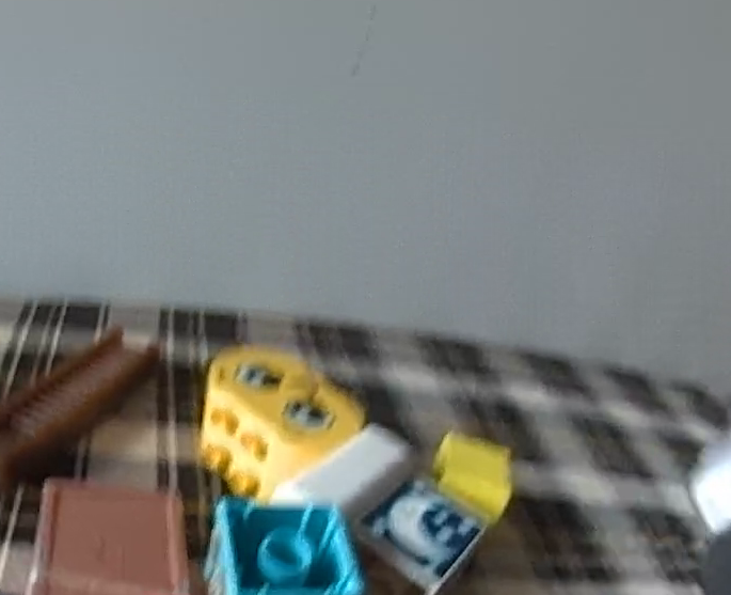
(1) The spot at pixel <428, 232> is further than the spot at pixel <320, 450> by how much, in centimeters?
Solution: The gap is 16.3 centimetres.
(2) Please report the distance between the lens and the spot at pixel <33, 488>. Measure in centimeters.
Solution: Depth: 18.9 centimetres.
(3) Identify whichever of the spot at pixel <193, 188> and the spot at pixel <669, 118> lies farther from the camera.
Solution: The spot at pixel <669, 118> is more distant.
